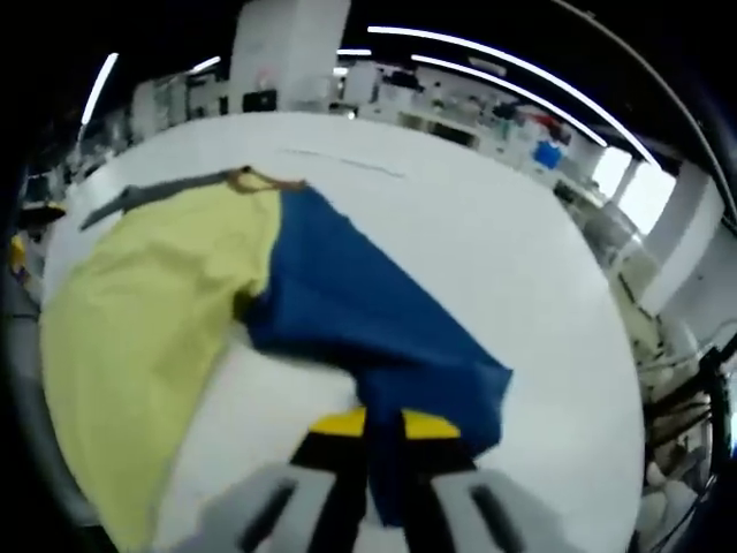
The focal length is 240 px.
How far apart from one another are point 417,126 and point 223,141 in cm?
255.9

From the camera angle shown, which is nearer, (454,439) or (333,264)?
(454,439)

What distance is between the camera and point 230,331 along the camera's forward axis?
143 millimetres

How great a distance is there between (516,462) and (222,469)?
179 millimetres

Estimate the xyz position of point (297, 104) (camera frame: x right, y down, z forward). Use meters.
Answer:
(-0.923, -2.206, 1.965)

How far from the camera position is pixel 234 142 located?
0.455 meters

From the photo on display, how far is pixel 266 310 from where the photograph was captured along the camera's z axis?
153mm

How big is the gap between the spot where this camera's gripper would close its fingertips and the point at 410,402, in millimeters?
9

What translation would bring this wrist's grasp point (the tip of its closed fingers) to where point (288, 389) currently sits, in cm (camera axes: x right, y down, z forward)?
(-6.5, -0.1, 0.0)

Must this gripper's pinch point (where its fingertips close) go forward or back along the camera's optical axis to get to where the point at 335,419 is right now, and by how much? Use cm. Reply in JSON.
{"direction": "back", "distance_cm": 3.3}

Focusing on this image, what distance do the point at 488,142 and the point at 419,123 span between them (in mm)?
1073

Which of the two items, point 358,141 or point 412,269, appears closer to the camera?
point 412,269

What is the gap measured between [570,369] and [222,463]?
0.927ft

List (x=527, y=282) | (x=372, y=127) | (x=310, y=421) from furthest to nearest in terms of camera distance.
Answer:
(x=372, y=127), (x=527, y=282), (x=310, y=421)

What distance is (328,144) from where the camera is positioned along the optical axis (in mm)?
460

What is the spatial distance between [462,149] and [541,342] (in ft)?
2.681

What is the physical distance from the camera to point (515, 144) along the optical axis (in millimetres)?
1642

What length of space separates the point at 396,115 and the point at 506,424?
2.408m

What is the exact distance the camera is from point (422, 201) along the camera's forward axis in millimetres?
320

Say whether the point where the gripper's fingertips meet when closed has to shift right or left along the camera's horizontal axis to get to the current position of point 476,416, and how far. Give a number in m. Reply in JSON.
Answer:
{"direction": "right", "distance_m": 0.041}

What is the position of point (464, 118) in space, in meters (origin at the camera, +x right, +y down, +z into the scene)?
(1.315, -2.772, 2.774)

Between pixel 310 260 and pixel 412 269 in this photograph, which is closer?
pixel 310 260

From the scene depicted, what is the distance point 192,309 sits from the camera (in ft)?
0.470

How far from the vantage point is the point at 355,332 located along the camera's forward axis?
148mm

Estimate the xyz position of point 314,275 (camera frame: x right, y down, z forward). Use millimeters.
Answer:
(-51, -18, 186)

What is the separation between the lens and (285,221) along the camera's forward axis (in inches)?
8.84

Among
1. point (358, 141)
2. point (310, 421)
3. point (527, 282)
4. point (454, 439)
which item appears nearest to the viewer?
point (454, 439)
